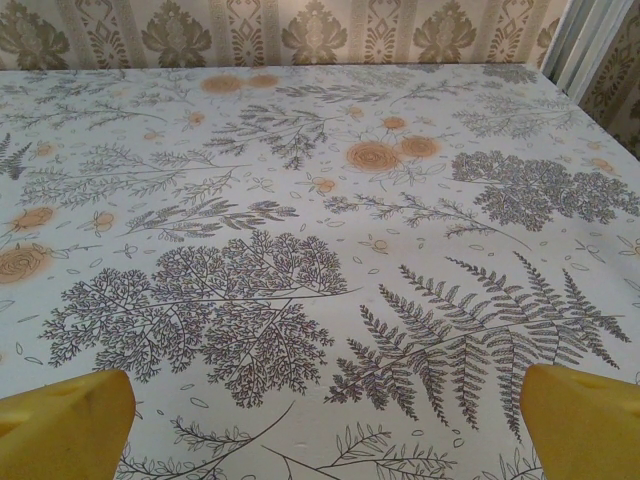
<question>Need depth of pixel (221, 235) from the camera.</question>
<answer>241 mm</answer>
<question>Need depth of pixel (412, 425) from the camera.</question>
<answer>166 mm</answer>
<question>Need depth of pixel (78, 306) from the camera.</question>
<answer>203 mm</answer>
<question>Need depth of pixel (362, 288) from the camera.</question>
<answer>216 mm</answer>
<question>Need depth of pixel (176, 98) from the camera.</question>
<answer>360 mm</answer>
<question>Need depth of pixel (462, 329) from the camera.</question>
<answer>199 mm</answer>
